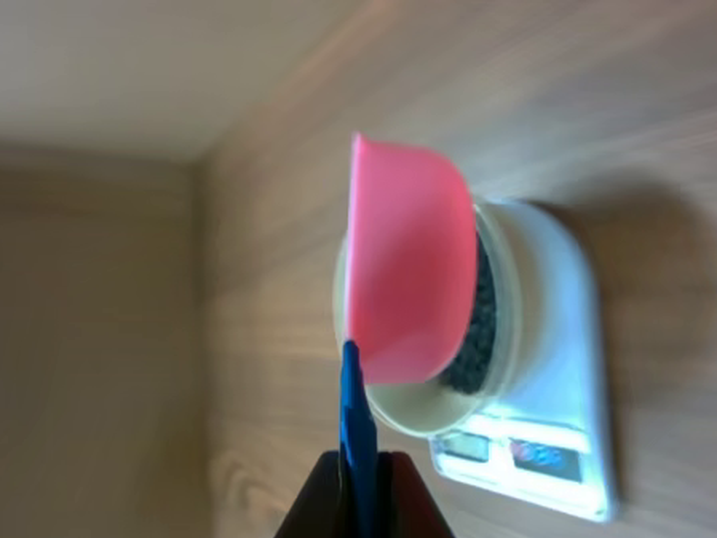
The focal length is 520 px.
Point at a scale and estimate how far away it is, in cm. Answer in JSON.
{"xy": [527, 449], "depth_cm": 36.4}
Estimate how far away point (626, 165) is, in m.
0.323
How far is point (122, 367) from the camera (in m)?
0.951
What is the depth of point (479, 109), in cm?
42.1
